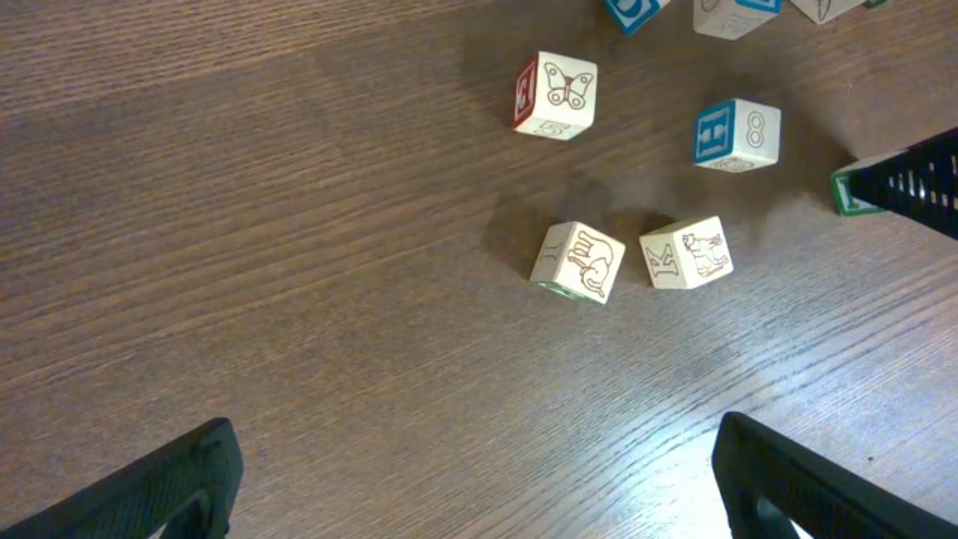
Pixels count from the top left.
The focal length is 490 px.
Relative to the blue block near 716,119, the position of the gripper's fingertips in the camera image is lower.
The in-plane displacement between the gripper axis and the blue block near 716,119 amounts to 12.9 centimeters right and 3.0 centimeters up.
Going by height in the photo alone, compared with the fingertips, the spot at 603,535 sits lower.
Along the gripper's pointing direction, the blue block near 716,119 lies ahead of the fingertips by 20.3 centimeters.
